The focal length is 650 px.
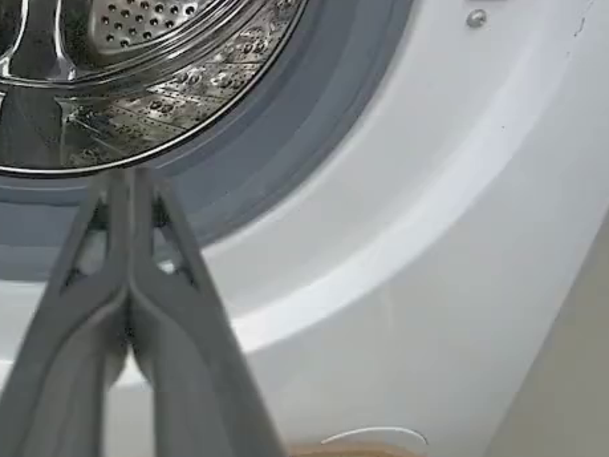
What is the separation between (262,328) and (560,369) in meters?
0.453

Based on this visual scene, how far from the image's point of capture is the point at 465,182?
14.91 inches

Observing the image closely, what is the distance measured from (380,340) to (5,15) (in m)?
0.476

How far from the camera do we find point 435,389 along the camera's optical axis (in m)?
0.504

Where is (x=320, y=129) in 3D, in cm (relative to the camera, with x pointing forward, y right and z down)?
(34.1, 0.5, -5.1)

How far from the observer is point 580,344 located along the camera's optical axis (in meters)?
0.792

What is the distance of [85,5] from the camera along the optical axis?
628 millimetres

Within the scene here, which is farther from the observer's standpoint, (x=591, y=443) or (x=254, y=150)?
(x=591, y=443)

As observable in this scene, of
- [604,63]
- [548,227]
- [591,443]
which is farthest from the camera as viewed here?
[591,443]

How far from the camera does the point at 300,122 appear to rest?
1.116 ft

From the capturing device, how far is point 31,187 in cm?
39.7

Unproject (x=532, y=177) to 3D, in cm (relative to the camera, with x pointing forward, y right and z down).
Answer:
(38.1, 11.6, -2.8)

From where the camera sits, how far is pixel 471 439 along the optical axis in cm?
57.2

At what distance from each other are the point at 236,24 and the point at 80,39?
0.168 meters

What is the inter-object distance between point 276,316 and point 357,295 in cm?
5.1

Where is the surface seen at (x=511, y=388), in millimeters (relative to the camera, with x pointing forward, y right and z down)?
(529, 141, 113)

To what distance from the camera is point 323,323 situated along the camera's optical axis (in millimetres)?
418

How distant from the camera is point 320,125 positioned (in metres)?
0.340

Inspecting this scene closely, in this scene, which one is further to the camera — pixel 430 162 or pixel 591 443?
pixel 591 443

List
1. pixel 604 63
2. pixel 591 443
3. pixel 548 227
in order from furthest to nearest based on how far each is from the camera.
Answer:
pixel 591 443, pixel 548 227, pixel 604 63

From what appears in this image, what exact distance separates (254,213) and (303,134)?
0.055 metres

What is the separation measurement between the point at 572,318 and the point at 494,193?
0.487 metres
